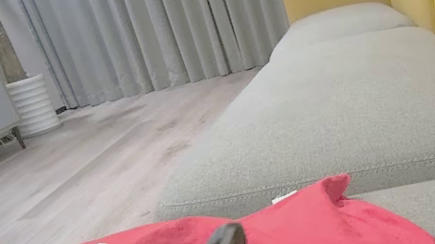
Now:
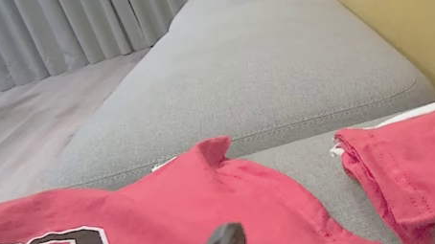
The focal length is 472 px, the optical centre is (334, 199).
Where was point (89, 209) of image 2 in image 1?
hidden
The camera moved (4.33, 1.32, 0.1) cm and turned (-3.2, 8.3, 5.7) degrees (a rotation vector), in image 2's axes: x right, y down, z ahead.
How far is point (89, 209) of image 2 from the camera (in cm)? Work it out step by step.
Match in image 1: hidden, so can't triangulate
Depth by eye ≈ 30.6 cm
